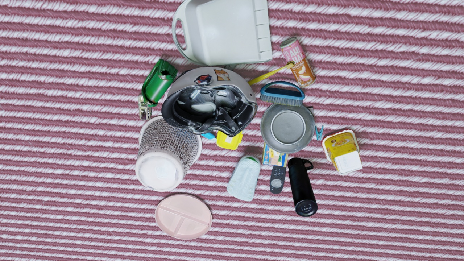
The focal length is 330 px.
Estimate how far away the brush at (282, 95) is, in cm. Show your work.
Edge pixels: (260, 89), (304, 96)
True size across the view ≈ 14.1 cm
Size in the image = √((304 - 260)² + (96 - 89)²) = 45 px
Distance = focal length · true size / size in the image = 330 · 14.1 / 45 = 103.4 cm
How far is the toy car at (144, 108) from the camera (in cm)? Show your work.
Edge pixels: (142, 94), (143, 120)
True size across the view ≈ 8.6 cm
Size in the image = √((143 - 142)² + (120 - 94)²) = 26 px
Distance = focal length · true size / size in the image = 330 · 8.6 / 26 = 109.2 cm
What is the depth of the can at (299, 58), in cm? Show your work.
Edge pixels: (286, 39), (309, 85)
True size across the view ≈ 15.5 cm
Size in the image = √((309 - 286)² + (85 - 39)²) = 51 px
Distance = focal length · true size / size in the image = 330 · 15.5 / 51 = 100.3 cm
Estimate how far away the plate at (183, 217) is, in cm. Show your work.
Edge pixels: (155, 216), (211, 216)
True size across the view ≈ 22.7 cm
Size in the image = 211 - 155 = 56 px
Distance = focal length · true size / size in the image = 330 · 22.7 / 56 = 133.8 cm
